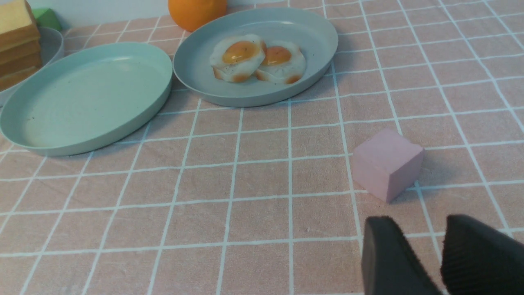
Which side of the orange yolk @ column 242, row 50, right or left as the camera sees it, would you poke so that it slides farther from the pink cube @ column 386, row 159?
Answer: Right
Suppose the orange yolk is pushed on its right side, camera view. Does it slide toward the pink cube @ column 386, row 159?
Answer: No
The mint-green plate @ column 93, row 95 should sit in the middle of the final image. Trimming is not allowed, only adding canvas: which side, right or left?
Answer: Left
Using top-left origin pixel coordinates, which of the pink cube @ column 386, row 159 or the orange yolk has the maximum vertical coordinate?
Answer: The pink cube
